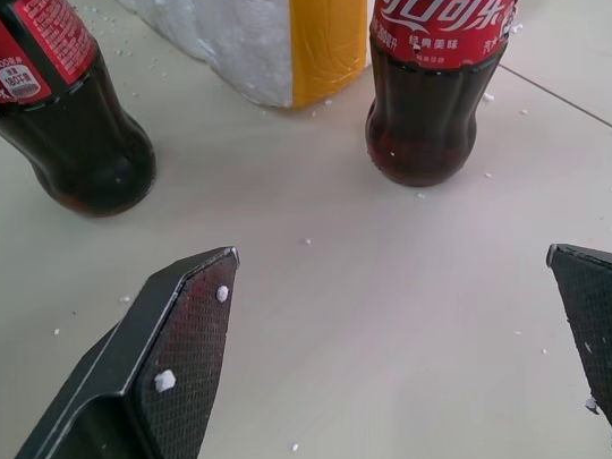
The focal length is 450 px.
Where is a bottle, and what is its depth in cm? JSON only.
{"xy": [441, 17], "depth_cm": 15.4}
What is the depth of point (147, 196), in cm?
24.5
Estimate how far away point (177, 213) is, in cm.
24.0
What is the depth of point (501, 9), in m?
0.159
